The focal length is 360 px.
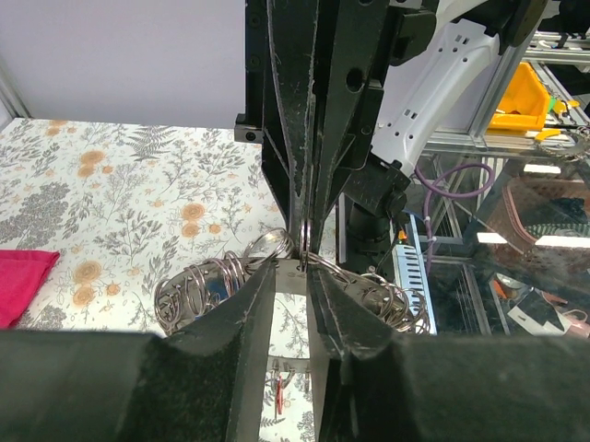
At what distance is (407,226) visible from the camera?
0.603 metres

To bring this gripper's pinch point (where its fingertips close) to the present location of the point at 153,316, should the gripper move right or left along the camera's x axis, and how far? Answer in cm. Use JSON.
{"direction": "left", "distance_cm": 19.1}

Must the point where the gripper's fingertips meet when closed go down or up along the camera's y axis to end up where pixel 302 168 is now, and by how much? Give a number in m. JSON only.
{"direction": "up", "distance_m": 0.043}

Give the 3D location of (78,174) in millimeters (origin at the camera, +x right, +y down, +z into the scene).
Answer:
(-410, -96, 666)

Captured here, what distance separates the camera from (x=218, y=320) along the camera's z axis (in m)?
0.085

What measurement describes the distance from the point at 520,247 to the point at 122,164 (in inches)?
28.60

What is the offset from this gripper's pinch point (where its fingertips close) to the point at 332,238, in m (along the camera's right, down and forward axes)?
(0.061, 0.003, 0.431)

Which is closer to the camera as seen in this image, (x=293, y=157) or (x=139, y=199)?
(x=293, y=157)

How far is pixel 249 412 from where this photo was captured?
0.287 feet

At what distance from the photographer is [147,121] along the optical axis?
2.695 ft

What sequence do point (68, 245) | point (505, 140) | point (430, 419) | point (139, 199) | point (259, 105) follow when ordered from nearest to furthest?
point (430, 419) < point (259, 105) < point (68, 245) < point (139, 199) < point (505, 140)

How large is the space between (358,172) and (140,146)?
47.6cm

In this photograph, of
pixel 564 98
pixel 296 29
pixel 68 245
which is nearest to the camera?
pixel 296 29

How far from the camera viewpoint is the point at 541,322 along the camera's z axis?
491 mm

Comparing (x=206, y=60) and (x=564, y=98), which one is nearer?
(x=206, y=60)

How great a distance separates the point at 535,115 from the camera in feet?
2.555

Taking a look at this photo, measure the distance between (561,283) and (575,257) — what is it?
0.221 feet

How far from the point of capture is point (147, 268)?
0.534 meters

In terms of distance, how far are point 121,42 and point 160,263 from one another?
0.467 m

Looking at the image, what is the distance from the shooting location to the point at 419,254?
564 millimetres

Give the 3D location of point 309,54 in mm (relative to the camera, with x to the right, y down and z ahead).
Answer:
(5, -68, 142)

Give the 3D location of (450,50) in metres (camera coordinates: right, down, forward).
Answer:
(0.190, -0.218, 0.439)

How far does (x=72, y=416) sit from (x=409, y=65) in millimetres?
792

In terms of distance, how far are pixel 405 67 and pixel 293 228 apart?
67.7 cm

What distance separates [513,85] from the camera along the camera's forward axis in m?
0.857

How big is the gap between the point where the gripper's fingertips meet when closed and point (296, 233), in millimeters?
16
